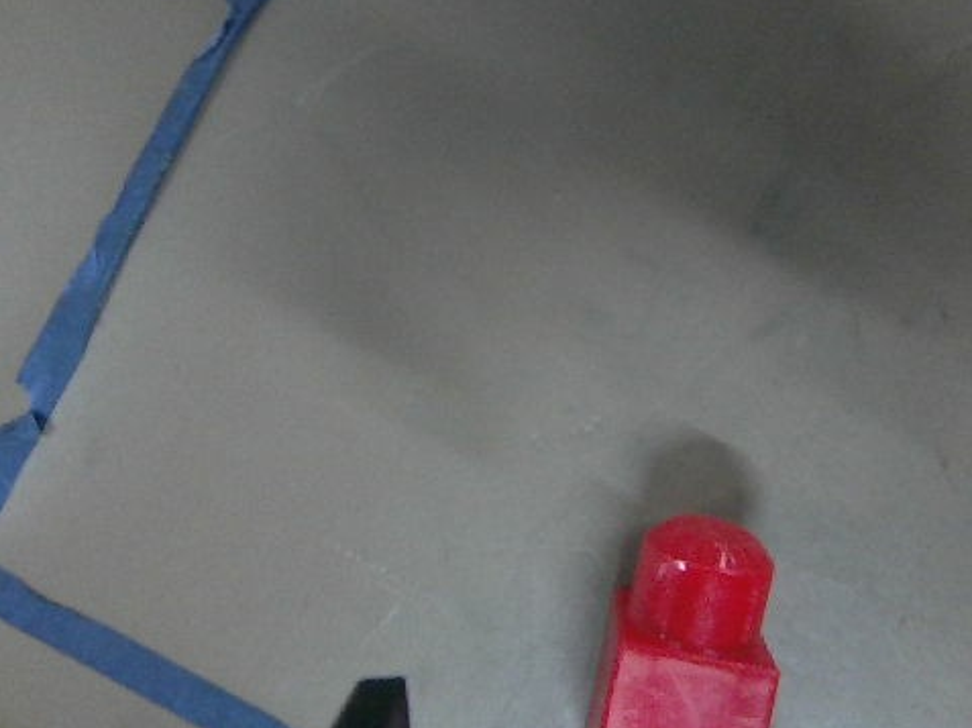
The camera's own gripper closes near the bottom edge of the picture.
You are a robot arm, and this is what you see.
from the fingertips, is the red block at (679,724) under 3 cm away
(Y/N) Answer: Y
